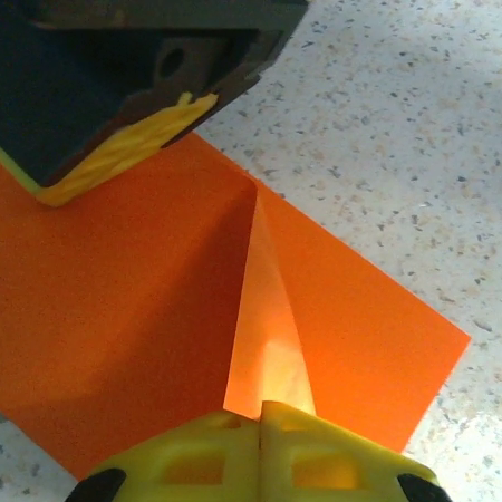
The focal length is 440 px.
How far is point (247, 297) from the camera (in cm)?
13.2
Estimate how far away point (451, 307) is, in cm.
13.8
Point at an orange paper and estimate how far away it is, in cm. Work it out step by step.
Position in the image: (116, 315)
Endpoints: (25, 430), (224, 158)
Apparent size = √((224 − 25)² + (430 − 158)²) = 337 px
Real size ≈ 9.8 cm
Depth = focal length × real size / apparent size = 440 × 9.8 / 337 = 12.8 cm
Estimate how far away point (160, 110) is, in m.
0.09
